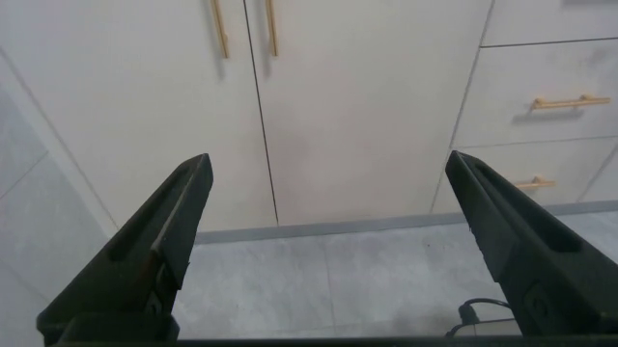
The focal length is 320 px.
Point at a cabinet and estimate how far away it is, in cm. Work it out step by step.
Location: (367, 96)
Opposite edges: (263, 112), (458, 112)
Size in the image = 458 - 263 = 195 px
Actual size ~ 40.4 cm
Distance from the camera = focal length * actual size / size in the image = 320 * 40.4 / 195 = 66.3 cm
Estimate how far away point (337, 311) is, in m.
0.790
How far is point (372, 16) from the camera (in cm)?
51.5
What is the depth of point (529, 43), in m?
0.572
